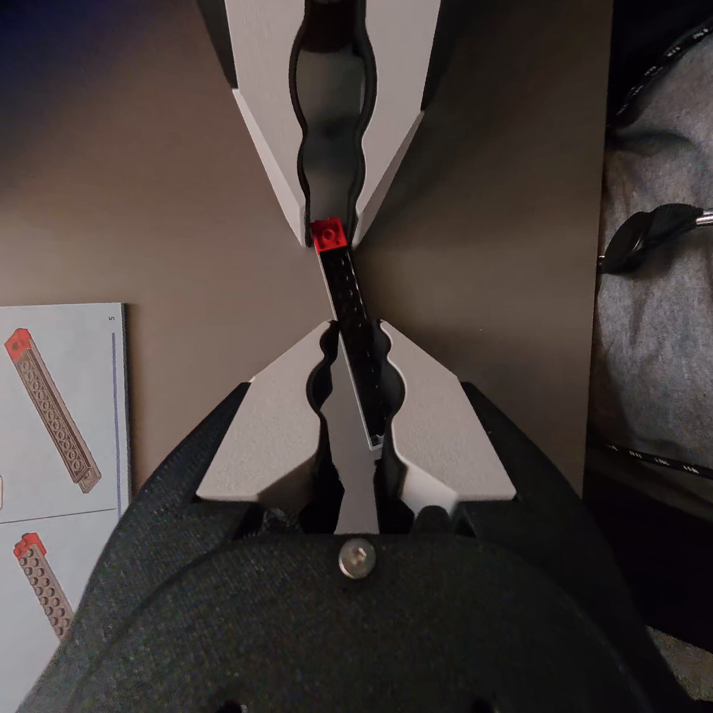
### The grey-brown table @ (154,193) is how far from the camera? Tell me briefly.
Estimated at 5.9 inches.

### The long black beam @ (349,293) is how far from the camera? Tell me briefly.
I'd estimate 6.1 inches.

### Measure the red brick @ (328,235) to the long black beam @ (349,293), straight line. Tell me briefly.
Roughly 1.3 inches.

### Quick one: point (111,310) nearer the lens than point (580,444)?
Yes

